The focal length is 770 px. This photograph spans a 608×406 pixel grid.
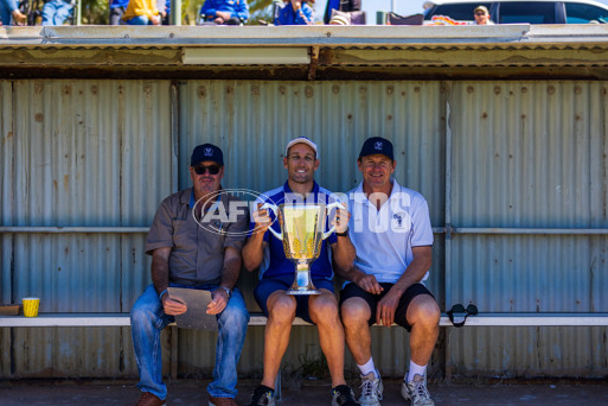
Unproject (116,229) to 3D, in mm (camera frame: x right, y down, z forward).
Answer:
(-1407, 200, 5763)

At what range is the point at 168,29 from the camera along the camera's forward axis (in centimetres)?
480

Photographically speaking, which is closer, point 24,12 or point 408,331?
point 408,331

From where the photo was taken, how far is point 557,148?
5.87 meters

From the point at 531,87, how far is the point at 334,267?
2.07 meters

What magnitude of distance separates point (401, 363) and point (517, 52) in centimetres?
245

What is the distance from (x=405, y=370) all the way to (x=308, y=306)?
4.27ft

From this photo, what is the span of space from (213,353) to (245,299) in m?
0.49

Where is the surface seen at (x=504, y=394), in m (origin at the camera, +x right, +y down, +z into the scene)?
(1.45, 1.39, 5.54)

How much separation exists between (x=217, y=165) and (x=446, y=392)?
234cm

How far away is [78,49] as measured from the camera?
5211 millimetres

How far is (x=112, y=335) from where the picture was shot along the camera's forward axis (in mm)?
5870

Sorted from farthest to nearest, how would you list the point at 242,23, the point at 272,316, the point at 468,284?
1. the point at 242,23
2. the point at 468,284
3. the point at 272,316

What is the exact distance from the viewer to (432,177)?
232 inches

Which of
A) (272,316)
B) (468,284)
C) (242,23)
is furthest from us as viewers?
(242,23)

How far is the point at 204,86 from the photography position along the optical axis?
19.2 ft

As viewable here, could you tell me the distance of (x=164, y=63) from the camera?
530cm

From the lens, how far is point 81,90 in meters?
5.86

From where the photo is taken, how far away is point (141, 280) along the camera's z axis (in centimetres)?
585

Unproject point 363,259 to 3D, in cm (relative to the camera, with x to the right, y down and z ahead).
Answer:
(42, 40, 542)

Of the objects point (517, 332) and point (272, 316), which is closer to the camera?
point (272, 316)

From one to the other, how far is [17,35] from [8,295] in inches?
81.6
